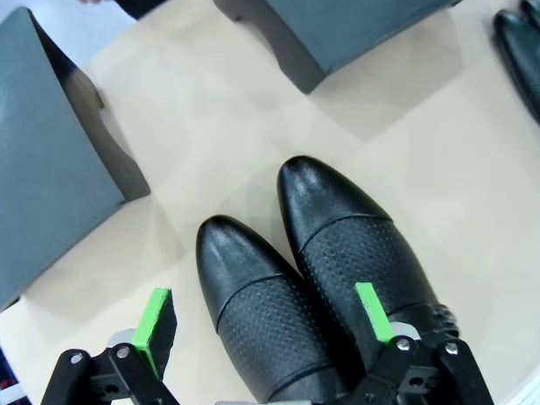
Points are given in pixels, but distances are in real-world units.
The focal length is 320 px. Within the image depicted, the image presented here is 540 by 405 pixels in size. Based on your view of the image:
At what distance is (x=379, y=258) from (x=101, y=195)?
0.681 ft

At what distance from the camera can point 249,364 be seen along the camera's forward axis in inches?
8.13

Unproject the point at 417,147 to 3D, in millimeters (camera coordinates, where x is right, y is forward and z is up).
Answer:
(136, 271, 51)

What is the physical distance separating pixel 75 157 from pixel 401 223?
0.908 feet

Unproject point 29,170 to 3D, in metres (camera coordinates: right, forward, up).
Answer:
(-0.200, 0.211, 0.027)

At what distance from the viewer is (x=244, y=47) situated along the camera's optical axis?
0.298 m

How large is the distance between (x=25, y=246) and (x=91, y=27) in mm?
1226

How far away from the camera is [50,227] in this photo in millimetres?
214

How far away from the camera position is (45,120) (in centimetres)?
21.0

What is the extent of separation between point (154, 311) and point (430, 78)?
0.313 m

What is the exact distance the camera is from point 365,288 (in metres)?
0.124

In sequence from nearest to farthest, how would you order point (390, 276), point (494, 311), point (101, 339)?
point (390, 276), point (494, 311), point (101, 339)

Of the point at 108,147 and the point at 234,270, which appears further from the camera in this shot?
the point at 108,147

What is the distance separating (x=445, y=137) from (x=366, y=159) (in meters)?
0.086

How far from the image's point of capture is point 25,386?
0.878 ft

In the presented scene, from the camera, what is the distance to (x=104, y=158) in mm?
225

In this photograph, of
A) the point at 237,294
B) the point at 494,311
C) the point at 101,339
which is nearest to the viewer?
the point at 237,294

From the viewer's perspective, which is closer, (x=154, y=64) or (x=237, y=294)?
(x=237, y=294)

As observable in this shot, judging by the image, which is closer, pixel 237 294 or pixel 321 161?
pixel 237 294

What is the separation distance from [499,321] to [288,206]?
242 millimetres

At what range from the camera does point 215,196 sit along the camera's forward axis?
28.0 cm

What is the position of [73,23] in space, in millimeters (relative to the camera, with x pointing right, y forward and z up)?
(-852, 1043, 784)

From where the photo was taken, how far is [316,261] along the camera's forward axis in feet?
0.721
